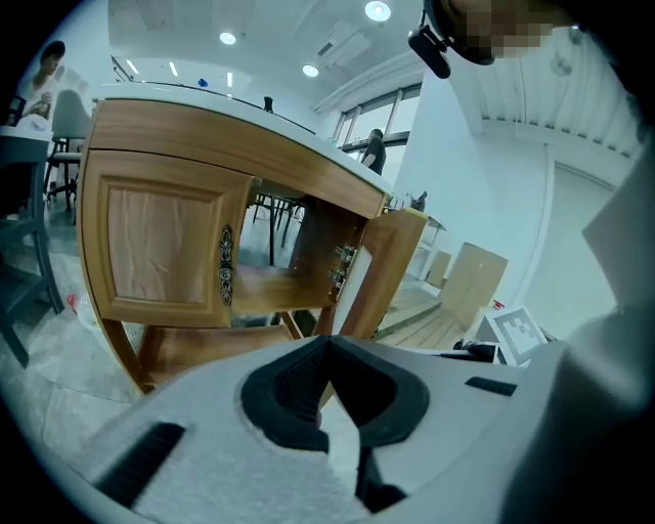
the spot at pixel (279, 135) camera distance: 18.7 cm.
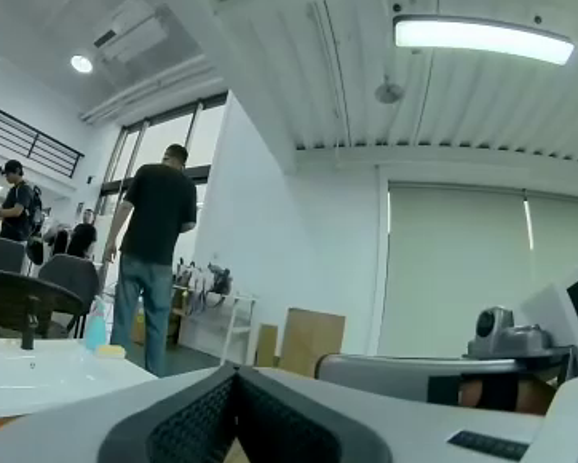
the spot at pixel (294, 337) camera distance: 241.4 cm.
